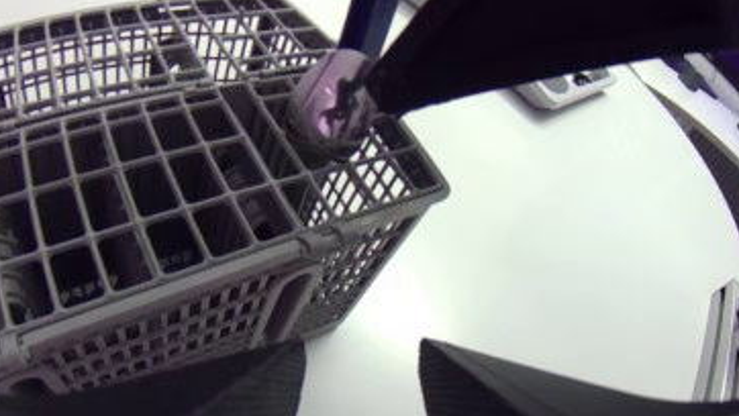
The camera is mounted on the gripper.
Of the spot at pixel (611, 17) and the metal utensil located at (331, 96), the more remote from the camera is the metal utensil located at (331, 96).
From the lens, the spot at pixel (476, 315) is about 29.2 centimeters away.
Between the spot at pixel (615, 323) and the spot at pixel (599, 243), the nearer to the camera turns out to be the spot at pixel (615, 323).
